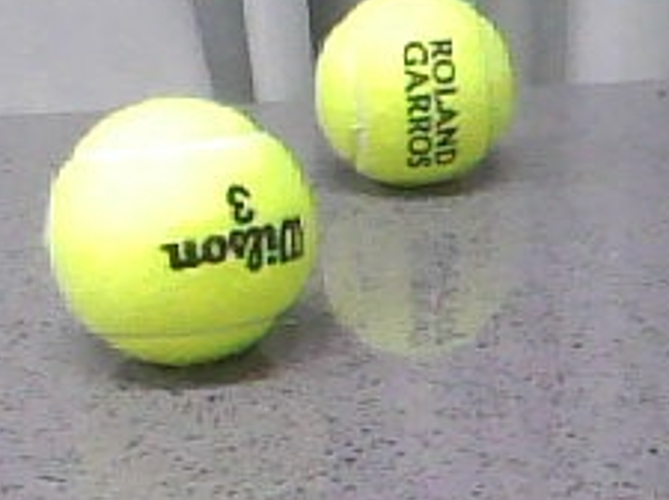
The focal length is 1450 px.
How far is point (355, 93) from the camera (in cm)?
48.6
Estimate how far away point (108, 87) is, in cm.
64.2
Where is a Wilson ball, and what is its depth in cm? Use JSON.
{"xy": [179, 218], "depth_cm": 34.5}
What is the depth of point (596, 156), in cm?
54.1
